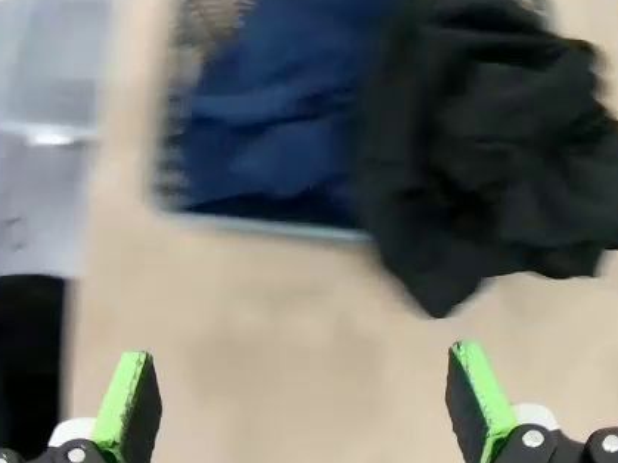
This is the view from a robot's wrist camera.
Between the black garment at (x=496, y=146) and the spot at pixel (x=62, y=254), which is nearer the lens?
black garment at (x=496, y=146)
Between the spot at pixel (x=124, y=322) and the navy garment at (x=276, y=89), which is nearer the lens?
navy garment at (x=276, y=89)
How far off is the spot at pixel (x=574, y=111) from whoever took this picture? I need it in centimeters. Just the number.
27.1
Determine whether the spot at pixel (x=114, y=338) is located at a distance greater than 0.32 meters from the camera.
Yes.
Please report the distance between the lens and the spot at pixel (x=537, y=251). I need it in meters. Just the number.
0.300
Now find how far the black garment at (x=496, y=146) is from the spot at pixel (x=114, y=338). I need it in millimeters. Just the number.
385
